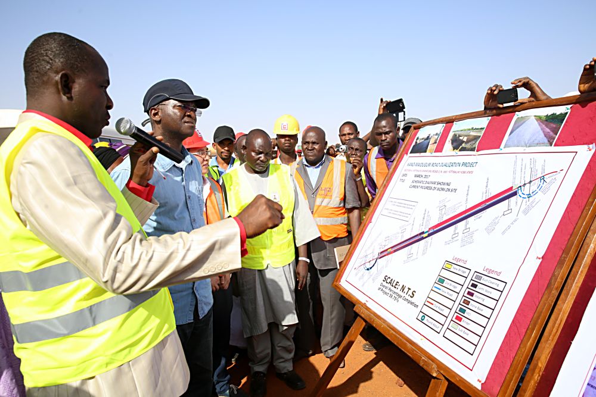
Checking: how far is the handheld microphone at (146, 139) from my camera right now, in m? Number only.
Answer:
1.037
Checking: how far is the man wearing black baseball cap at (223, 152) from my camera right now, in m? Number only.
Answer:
3.061
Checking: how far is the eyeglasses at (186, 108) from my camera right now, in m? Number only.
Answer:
1.361
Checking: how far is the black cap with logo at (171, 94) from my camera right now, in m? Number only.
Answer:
1.342
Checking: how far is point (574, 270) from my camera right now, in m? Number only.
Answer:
0.834
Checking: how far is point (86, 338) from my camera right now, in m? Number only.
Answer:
0.801
